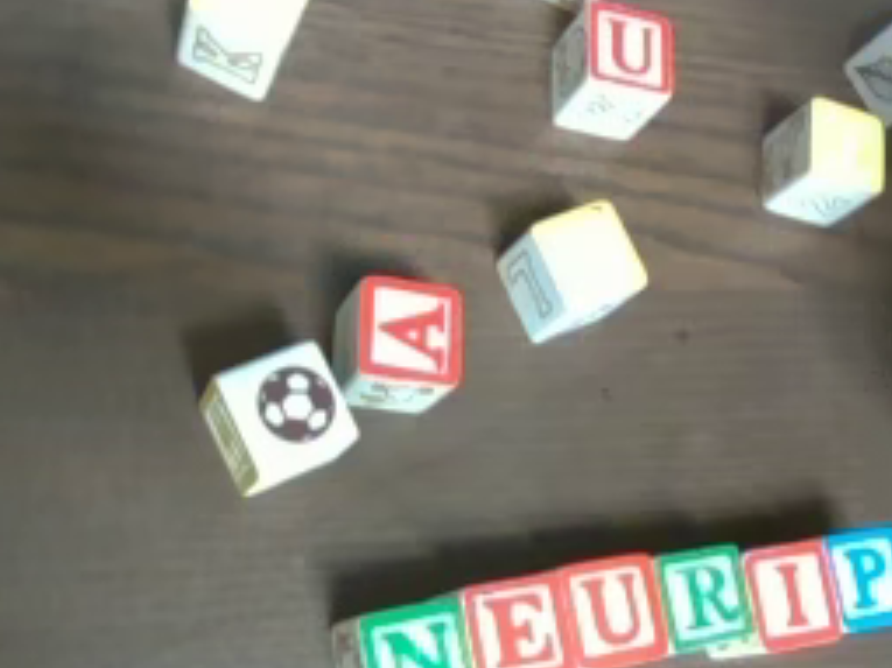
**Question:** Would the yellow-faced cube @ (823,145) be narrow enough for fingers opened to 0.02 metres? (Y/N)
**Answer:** N

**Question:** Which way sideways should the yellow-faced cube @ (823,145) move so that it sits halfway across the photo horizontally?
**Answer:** left

